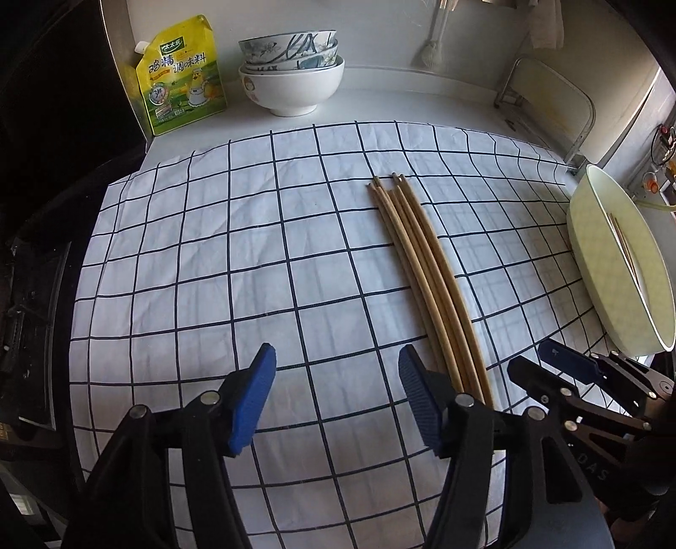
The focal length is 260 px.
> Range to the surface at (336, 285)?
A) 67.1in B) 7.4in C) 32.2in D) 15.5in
B
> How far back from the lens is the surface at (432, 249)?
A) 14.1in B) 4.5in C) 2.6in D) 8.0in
D
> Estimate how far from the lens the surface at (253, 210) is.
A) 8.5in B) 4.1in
A
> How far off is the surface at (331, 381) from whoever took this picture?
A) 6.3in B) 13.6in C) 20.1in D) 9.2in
A
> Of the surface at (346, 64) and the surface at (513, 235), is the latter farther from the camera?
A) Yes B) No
B
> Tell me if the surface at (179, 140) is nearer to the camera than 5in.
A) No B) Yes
A
